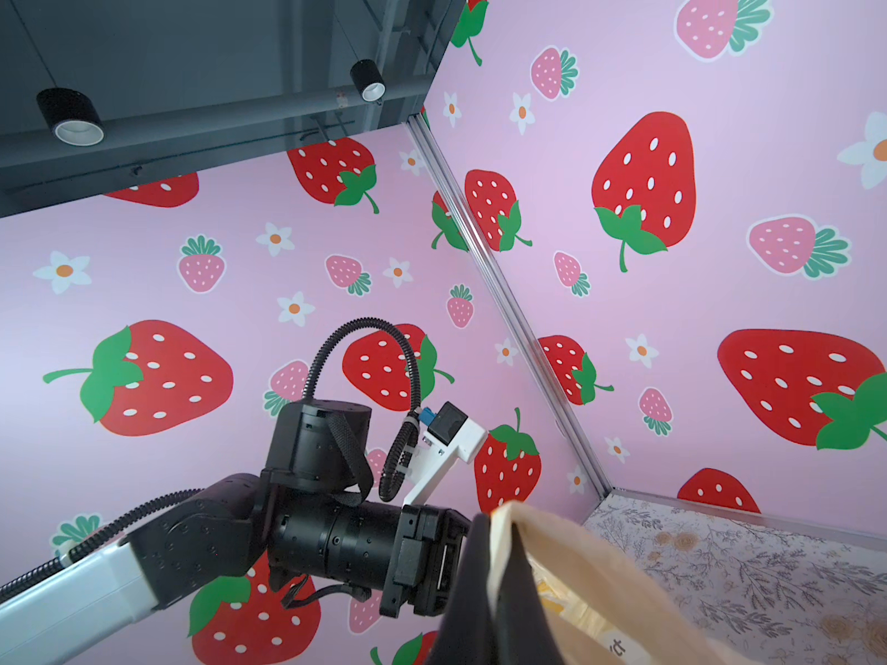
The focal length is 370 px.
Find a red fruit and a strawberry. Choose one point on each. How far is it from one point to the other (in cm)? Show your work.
Red fruit: at (643, 195), depth ≈ 55.4 cm
Strawberry: at (159, 379), depth ≈ 59.7 cm
Difference in the image plane ≈ 80.4 cm
Depth difference = 59.7 - 55.4 = 4.3 cm
Distance = √(difference in the image plane² + depth difference²) = √(80.4² + 4.3²) = 80.5 cm
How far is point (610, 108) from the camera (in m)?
0.540
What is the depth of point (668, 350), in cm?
62.8
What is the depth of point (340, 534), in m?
0.285
